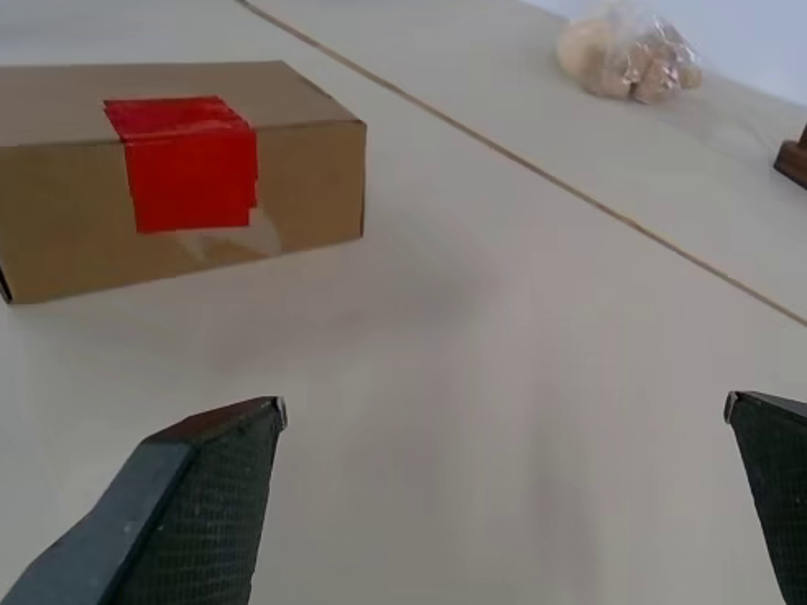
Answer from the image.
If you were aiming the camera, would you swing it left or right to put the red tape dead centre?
left

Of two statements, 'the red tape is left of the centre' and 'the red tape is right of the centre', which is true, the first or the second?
the first

